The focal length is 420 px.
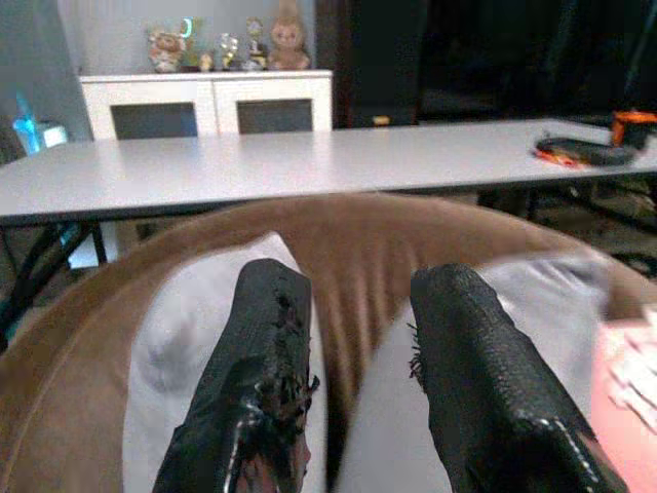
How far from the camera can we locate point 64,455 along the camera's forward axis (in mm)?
384

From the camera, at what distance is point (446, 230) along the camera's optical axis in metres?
0.568

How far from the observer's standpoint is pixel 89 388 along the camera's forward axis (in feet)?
1.355

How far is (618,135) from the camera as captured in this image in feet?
3.045

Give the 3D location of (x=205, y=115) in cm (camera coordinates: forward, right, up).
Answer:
(116.1, -34.9, 35.7)

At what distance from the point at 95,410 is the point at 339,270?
0.308 meters

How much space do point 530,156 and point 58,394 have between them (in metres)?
0.915

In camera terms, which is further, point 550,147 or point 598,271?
point 550,147

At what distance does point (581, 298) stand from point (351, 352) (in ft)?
0.901

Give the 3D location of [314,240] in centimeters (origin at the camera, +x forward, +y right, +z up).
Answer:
(55.4, -2.1, 0.2)

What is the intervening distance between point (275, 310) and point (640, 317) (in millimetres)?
491

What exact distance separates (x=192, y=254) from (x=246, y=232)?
0.074 metres

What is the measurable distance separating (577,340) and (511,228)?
27.6 cm

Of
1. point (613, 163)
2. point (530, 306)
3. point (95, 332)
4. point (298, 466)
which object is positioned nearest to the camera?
point (298, 466)

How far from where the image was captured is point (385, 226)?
0.567 m

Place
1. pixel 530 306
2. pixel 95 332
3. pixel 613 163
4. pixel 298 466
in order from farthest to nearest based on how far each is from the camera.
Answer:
pixel 613 163 → pixel 95 332 → pixel 530 306 → pixel 298 466

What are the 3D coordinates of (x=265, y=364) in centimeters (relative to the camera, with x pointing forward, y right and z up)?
(6.3, -1.0, -1.8)

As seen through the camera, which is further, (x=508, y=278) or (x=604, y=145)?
(x=604, y=145)

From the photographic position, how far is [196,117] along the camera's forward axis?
1159mm

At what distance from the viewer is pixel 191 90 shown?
1.127 meters

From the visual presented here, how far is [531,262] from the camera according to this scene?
35.6 cm

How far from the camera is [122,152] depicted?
3.019ft

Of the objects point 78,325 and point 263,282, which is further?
point 78,325
